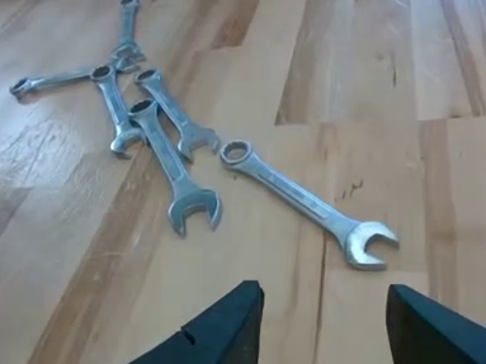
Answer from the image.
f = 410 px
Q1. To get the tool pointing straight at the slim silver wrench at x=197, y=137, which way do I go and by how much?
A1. left by 2.7 inches / up by 0.9 inches

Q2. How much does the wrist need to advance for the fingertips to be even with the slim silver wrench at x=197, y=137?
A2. 6.7 inches

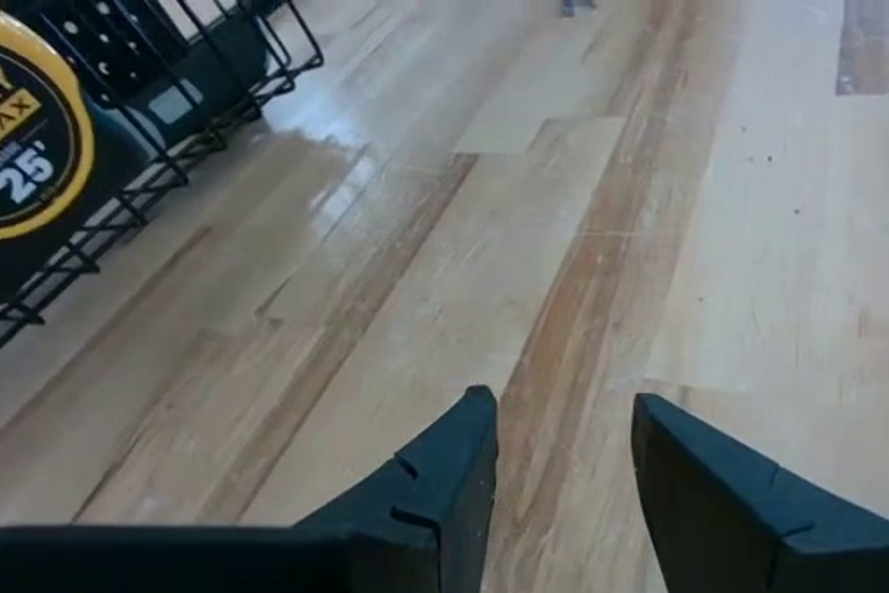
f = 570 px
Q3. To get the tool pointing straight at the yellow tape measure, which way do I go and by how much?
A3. left by 6.5 inches / up by 2.2 inches

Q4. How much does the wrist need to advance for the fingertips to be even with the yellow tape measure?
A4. 3.6 inches

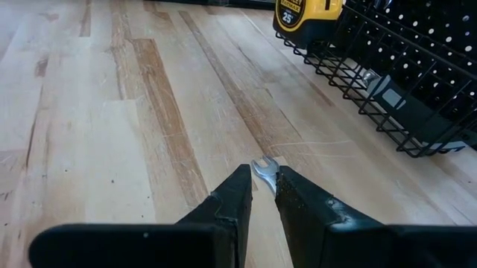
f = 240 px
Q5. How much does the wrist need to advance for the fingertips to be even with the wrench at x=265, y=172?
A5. 4.2 inches

